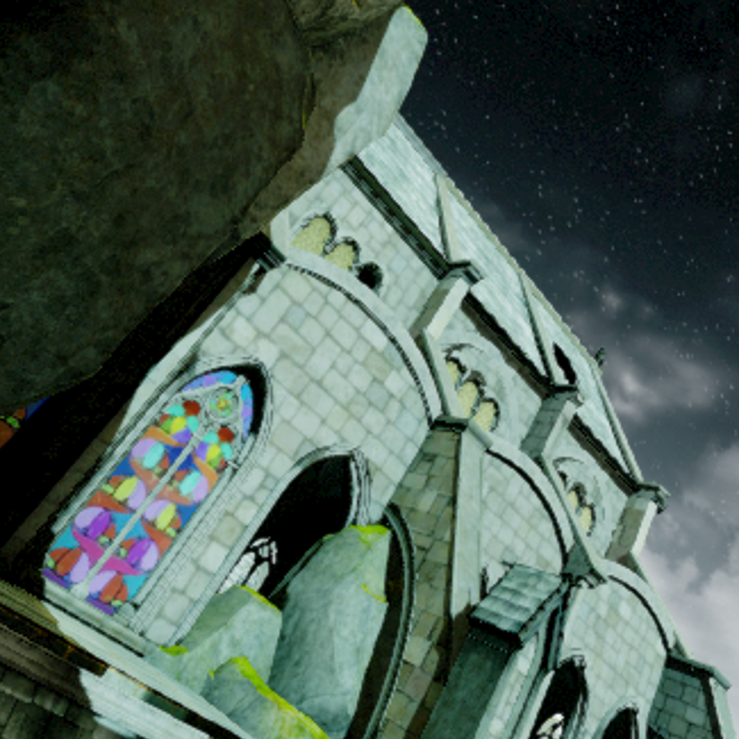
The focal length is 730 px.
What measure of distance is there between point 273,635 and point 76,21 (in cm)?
1155

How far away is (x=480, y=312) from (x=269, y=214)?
43.5 ft

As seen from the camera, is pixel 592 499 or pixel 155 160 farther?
pixel 592 499

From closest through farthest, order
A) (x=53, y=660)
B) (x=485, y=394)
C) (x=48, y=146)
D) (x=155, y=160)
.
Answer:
(x=48, y=146) < (x=155, y=160) < (x=53, y=660) < (x=485, y=394)

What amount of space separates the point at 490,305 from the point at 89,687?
1599 cm

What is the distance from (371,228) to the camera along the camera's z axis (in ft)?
63.9

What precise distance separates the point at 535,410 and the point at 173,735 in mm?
15503

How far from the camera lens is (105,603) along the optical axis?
2694 cm

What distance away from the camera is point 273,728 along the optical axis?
477 inches

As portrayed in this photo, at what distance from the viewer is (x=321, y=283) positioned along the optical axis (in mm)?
14780

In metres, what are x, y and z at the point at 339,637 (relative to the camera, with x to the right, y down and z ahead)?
(-0.39, 4.49, 13.63)

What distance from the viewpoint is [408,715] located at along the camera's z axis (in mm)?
12287

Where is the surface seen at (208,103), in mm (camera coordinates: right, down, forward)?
(-1354, -2278, 6125)

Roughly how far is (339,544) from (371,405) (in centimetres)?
272

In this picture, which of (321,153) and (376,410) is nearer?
(321,153)

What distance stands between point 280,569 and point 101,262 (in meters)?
28.5

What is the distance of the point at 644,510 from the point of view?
25631 mm

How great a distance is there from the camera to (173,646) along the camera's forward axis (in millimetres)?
13427

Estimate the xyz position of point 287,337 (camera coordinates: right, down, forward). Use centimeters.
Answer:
(-150, -69, 1442)

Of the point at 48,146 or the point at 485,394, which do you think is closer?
the point at 48,146

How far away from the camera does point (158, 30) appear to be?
5.36 meters

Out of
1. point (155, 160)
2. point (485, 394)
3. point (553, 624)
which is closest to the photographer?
point (155, 160)

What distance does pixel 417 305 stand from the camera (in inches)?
806
